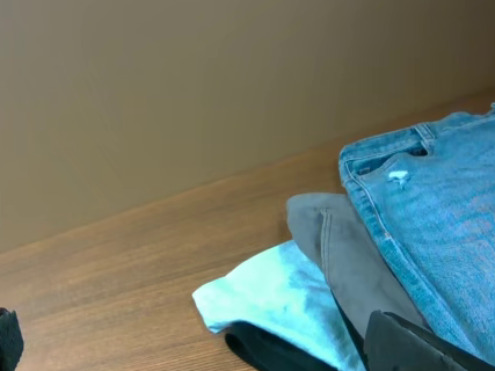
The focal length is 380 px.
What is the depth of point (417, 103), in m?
0.575
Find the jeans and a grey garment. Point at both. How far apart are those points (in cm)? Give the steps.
Jeans: pixel (456, 181), depth ≈ 33.0 cm
Grey garment: pixel (332, 238), depth ≈ 31.2 cm
Offset in the image plane ≈ 12.7 cm
Depth offset = 33.0 - 31.2 = 1.8 cm
Straight-line distance = √(offset in the image plane² + depth offset²) = √(12.7² + 1.8²) = 12.8 cm
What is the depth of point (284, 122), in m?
0.589
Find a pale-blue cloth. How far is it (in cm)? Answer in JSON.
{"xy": [273, 295], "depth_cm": 34.6}
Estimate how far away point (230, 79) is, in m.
0.559
